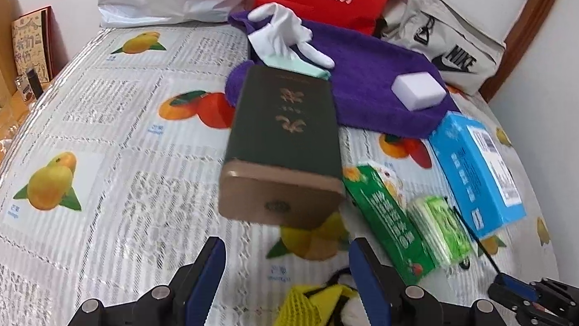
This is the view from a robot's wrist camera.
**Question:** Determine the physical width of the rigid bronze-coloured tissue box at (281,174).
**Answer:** 7.5cm.

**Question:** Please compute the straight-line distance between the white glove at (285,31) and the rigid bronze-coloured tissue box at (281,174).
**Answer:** 23.5cm.

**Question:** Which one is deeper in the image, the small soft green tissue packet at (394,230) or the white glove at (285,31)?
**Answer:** The white glove.

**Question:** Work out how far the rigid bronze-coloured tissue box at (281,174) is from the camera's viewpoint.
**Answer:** 15.1cm.

